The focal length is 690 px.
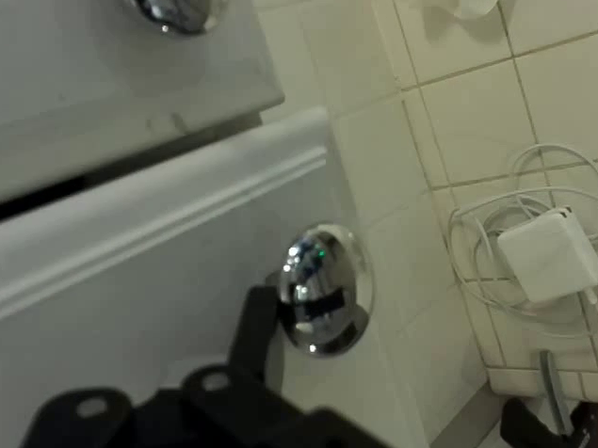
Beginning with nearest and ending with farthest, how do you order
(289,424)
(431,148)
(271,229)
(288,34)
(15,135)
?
(289,424), (15,135), (271,229), (288,34), (431,148)

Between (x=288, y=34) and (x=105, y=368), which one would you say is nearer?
(x=105, y=368)

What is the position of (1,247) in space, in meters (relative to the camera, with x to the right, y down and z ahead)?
(-0.060, 0.005, 0.144)

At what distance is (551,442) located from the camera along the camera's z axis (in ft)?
2.275

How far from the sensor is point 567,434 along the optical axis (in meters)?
0.724

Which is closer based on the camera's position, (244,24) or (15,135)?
(15,135)

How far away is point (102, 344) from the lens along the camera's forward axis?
0.155m

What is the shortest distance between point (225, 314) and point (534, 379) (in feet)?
2.152

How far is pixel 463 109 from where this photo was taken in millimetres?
682

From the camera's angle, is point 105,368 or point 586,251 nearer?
point 105,368

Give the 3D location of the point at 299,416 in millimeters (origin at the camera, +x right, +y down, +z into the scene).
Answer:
(0, 28, 100)

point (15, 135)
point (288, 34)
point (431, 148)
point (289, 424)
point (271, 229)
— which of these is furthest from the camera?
point (431, 148)

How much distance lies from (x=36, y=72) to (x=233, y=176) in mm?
55

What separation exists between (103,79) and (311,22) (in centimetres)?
51.2

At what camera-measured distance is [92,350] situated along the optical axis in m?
0.154

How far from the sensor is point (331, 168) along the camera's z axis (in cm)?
20.7

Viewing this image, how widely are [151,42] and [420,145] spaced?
593 millimetres

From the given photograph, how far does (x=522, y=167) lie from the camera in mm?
663

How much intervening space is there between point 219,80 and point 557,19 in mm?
489

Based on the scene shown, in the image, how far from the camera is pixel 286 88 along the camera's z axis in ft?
2.025

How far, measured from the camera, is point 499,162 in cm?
67.7

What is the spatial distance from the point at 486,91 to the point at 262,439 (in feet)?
2.007

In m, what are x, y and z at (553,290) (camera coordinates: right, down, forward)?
(0.247, 0.065, 0.656)
